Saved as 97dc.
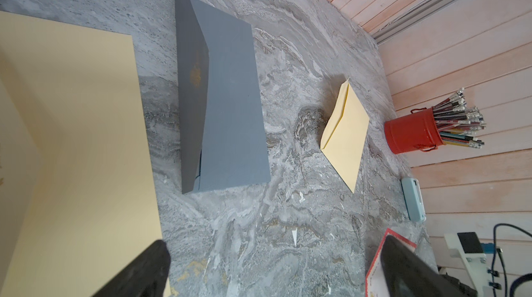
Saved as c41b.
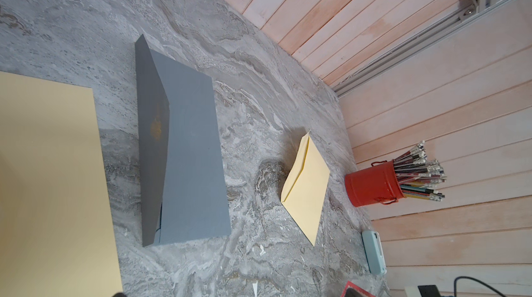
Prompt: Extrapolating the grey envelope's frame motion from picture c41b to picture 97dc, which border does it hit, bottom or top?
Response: top

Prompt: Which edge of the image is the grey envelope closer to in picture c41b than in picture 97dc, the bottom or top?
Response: bottom

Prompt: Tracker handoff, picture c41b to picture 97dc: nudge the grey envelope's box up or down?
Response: up

